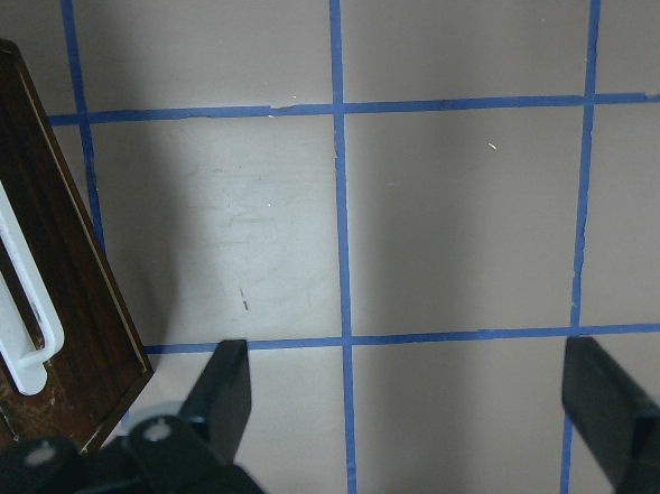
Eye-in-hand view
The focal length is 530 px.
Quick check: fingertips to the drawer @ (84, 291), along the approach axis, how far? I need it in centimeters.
28.3 cm
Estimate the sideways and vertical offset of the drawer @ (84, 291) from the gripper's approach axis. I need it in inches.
Left: 10.5 in, then down: 3.3 in
